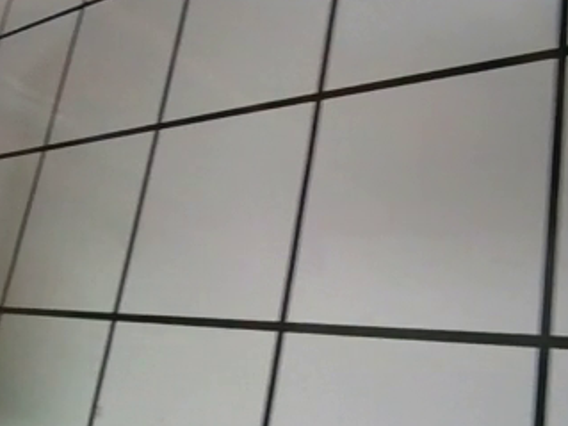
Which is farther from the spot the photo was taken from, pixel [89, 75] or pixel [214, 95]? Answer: pixel [89, 75]
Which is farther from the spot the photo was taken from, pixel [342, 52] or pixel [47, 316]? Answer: pixel [47, 316]
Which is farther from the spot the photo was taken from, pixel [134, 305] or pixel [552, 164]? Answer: pixel [134, 305]
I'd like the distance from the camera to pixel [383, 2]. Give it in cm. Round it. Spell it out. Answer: thirty centimetres
